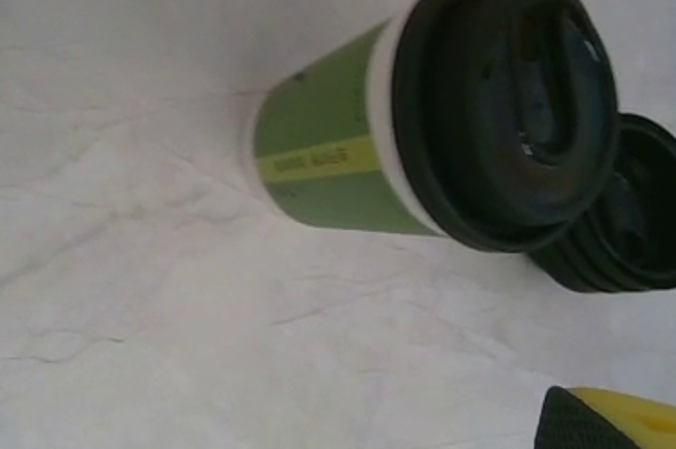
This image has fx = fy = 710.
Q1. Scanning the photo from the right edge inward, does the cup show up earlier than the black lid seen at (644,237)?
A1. no

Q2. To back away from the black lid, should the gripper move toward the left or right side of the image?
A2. left

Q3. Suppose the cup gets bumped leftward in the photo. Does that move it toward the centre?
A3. yes

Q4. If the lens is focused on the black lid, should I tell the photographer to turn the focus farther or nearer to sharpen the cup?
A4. nearer

